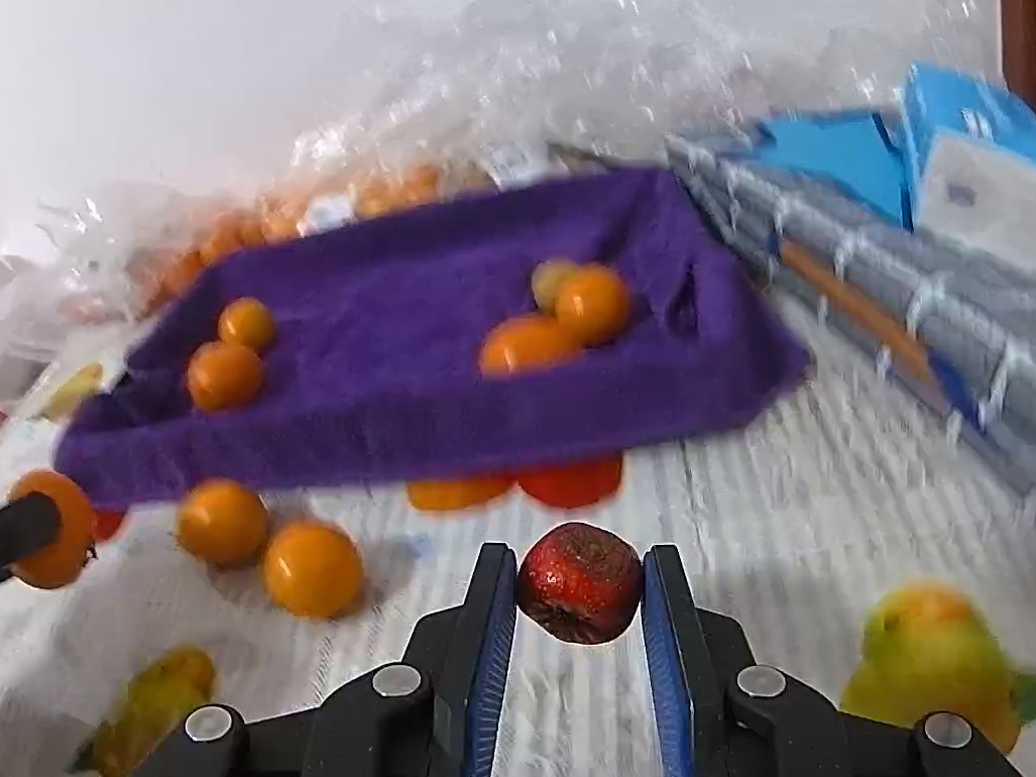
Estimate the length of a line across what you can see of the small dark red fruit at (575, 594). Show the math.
Actual span ≈ 2.3 cm
Edges: (557, 639), (603, 530)
Span in the image = √((603 − 557)² + (639 − 530)²) = 118 px
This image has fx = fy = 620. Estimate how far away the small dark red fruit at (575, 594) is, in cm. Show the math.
Distance = focal length × actual span / span in the image = 620 × 2.3 / 118 = 12.1 cm
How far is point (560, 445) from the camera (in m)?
0.22
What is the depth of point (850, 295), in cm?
23.2
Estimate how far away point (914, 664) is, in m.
0.14
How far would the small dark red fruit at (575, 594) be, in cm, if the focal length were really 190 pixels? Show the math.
Distance = focal length × actual span / span in the image = 190 × 2.3 / 118 = 3.7 cm
